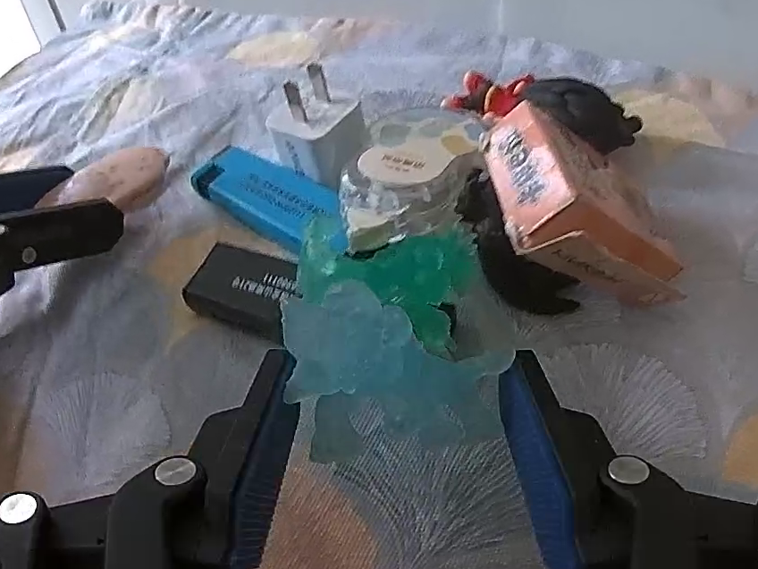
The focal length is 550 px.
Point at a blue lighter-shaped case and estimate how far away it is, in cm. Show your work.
Location: (268, 194)
Edges: (256, 232), (294, 171)
Size in the image = √((294 - 256)² + (232 - 171)²) = 72 px
Real size ≈ 2.6 cm
Distance = focal length × real size / size in the image = 550 × 2.6 / 72 = 19.9 cm
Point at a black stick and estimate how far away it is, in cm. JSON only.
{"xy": [246, 284], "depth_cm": 16.2}
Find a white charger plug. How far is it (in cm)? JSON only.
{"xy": [313, 136], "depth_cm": 17.8}
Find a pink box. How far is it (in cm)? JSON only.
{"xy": [576, 208], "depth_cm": 11.8}
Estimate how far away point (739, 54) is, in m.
0.243
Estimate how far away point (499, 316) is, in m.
0.154
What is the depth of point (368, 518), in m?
0.120
